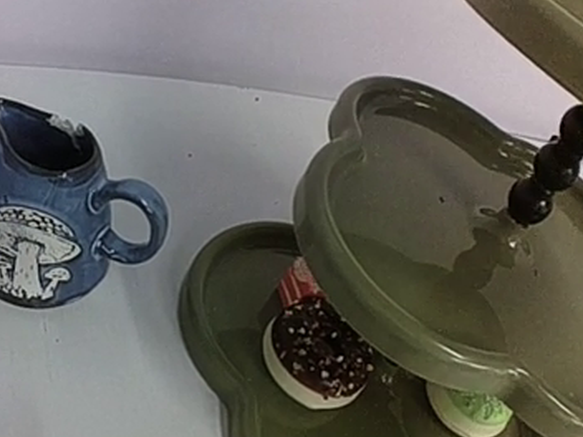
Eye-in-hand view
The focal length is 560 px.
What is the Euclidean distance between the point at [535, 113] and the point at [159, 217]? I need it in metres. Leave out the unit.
0.730
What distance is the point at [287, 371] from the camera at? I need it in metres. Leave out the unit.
0.307
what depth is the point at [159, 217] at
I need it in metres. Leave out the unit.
0.285
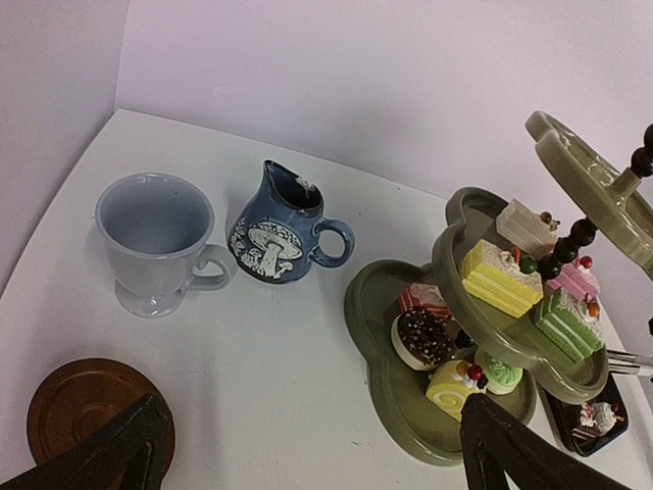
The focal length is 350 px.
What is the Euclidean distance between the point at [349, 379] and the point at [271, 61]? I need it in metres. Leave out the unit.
0.426
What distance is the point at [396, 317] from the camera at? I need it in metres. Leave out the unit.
0.359
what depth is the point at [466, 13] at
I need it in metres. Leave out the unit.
0.420
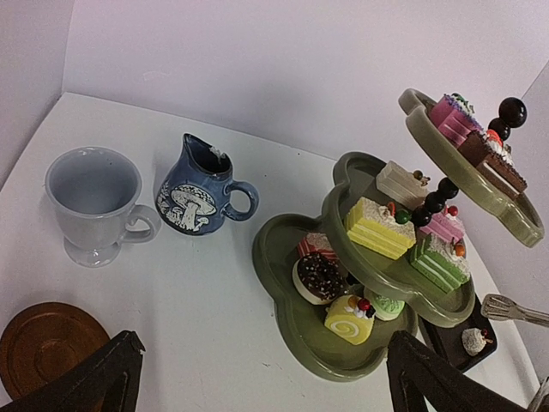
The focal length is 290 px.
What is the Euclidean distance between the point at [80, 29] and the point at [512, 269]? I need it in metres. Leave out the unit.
1.208
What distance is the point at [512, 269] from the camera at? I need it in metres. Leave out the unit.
0.653
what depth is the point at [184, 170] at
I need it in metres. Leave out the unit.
0.317
